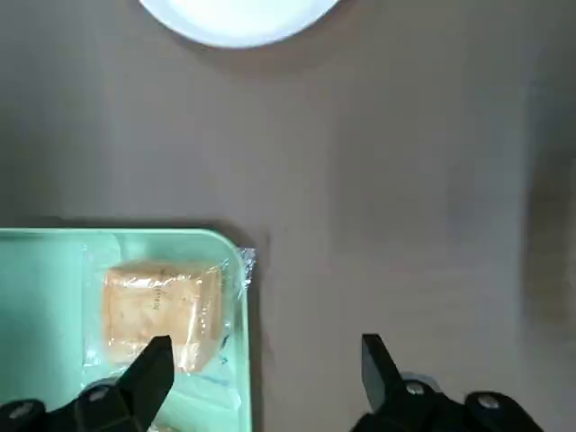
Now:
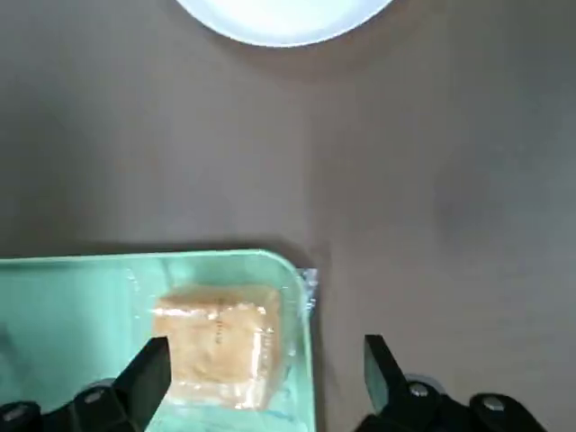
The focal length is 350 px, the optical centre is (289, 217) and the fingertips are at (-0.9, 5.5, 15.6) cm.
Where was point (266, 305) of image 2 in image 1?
[204, 276]
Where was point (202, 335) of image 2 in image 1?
[144, 302]
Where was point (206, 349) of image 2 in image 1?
[147, 314]
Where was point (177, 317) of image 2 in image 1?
[124, 285]
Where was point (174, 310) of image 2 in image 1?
[121, 279]
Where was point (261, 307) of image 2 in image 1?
[199, 278]
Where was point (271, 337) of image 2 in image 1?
[209, 307]
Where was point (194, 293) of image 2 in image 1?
[141, 265]
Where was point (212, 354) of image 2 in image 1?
[152, 318]
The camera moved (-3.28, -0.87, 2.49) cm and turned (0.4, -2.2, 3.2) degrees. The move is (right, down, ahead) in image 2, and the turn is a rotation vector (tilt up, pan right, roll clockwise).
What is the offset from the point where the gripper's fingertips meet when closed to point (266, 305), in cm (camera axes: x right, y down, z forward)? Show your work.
In image 1: (204, 276)
Lens distortion: small
Without the rotation = (204, 276) rotated by (-0.4, 2.2, -3.2) degrees = (221, 282)
Shift in x = 221 - 266 = -45 px
Pixels from centre = 221 - 289 = -68 px
Depth = (focal length · move right - pixels from centre · move ahead) / shift = (350 · (-3.28) - (-68) · 2.49) / (-45) = (-1148 - (-169.32)) / (-45) = -978.68 / (-45) = 21.7 cm
Right of the camera = (x - centre x) · depth / focal length = (266 - 289) · 21.7 / 350 = -1.4 cm
Down from the camera = (y - centre y) · depth / focal length = (305 - 217) · 21.7 / 350 = 5.5 cm
From the fingertips = (right, down, depth) - fingertips = (-1.4, 5.5, 21.7) - (-0.9, 5.5, 15.6) = (-0.5, 0.0, 6.1) cm
Between the fingers? no
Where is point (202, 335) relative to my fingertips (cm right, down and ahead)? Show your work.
In image 1: (144, 302)
Lens distortion: small
Without the rotation = (144, 302) rotated by (-0.4, 2.2, -3.2) degrees = (164, 311)
Shift in x = 164 - 202 = -38 px
Pixels from centre = 164 - 289 = -125 px
Depth = (focal length · move right - pixels from centre · move ahead) / shift = (350 · (-3.28) - (-125) · 2.49) / (-38) = (-1148 - (-311.25)) / (-38) = -836.75 / (-38) = 22.0 cm
Right of the camera = (x - centre x) · depth / focal length = (202 - 289) · 22.0 / 350 = -5.5 cm
Down from the camera = (y - centre y) · depth / focal length = (335 - 217) · 22.0 / 350 = 7.4 cm
From the fingertips = (right, down, depth) - fingertips = (-5.5, 7.4, 22.0) - (-0.9, 5.5, 15.6) = (-4.6, 1.9, 6.4) cm
Between the fingers? no
